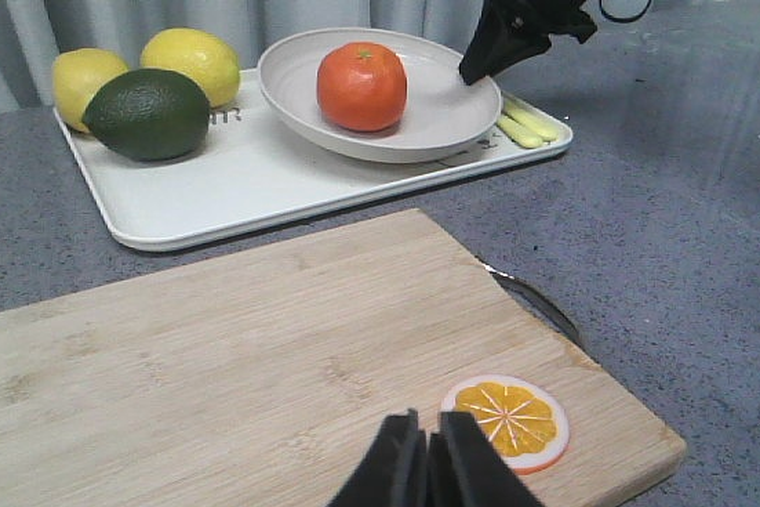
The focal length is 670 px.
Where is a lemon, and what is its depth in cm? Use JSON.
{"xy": [188, 51], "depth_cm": 55.9}
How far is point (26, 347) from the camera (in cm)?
33.1
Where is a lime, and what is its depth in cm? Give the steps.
Position in the image: (148, 113)
Edge pixels: (128, 156), (171, 71)
Apparent span = sqrt((171 - 128)^2 + (156 - 71)^2) = 95 px
True span: about 6.9 cm
Depth = focal length * true span / apparent span = 670 * 6.9 / 95 = 48.7 cm
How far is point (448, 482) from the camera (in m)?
0.10
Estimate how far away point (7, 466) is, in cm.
27.6
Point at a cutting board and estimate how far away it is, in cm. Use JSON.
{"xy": [180, 413], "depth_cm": 30.4}
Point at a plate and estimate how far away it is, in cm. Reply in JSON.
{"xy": [448, 111], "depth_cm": 60.5}
